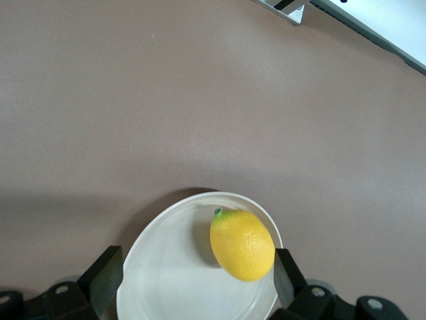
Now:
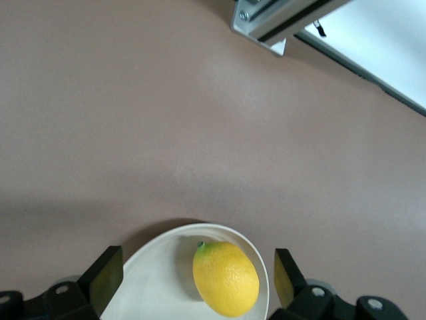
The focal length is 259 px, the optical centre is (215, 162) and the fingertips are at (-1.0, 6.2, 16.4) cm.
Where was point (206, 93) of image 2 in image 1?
[222, 62]
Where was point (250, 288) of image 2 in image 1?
[266, 253]
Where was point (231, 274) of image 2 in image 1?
[248, 239]
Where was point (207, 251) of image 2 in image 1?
[224, 218]
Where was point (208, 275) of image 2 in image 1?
[225, 240]
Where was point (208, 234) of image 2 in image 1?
[224, 203]
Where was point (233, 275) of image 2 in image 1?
[250, 240]
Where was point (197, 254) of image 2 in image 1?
[214, 220]
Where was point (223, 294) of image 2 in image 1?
[239, 258]
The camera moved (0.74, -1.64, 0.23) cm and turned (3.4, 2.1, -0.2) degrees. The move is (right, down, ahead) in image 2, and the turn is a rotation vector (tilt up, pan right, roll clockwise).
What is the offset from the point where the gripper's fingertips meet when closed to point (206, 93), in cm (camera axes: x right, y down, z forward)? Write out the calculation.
Same point in image 1: (222, 62)
Lens distortion: small
Corrected for the turn = (222, 62) rotated by (-3.4, -2.1, 0.2) degrees = (213, 79)
Shift in y = 79 − 93 = -14 px
Pixels from centre = 79 − 162 = -83 px
Depth = (focal length × move down − pixels from centre × move ahead) ÷ shift = (259 × (-1.64) − (-83) × 0.23) ÷ (-14) = (-424.76 − (-19.09)) ÷ (-14) = -405.67 ÷ (-14) = 29.0 cm
Right of the camera = (x − centre x) × depth ÷ focal length = (206 − 215) × 29.0 ÷ 259 = -1.0 cm
Down from the camera = (y − centre y) × depth ÷ focal length = (93 − 162) × 29.0 ÷ 259 = -7.7 cm
Offset = (right, down, depth) − fingertips = (-1.0, -7.7, 29.0) − (-1.0, 6.2, 16.4) = (0.0, -13.9, 12.6) cm
Between the fingers? no
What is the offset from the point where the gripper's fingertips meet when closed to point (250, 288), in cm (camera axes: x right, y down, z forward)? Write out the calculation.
Same point in image 1: (266, 253)
Lens distortion: small
Corrected for the turn = (266, 253) rotated by (-3.4, -2.1, 0.2) degrees = (257, 270)
Shift in y = 270 − 288 = -18 px
Pixels from centre = 270 − 162 = 108 px
Depth = (focal length × move down − pixels from centre × move ahead) ÷ shift = (259 × (-1.64) − 108 × 0.23) ÷ (-18) = (-424.76 − 24.84) ÷ (-18) = -449.6 ÷ (-18) = 25.0 cm
Right of the camera = (x − centre x) × depth ÷ focal length = (250 − 215) × 25.0 ÷ 259 = 3.4 cm
Down from the camera = (y − centre y) × depth ÷ focal length = (288 − 162) × 25.0 ÷ 259 = 12.2 cm
Offset = (right, down, depth) − fingertips = (3.4, 12.2, 25.0) − (-1.0, 6.2, 16.4) = (4.4, 6.0, 8.6) cm
Between the fingers? no
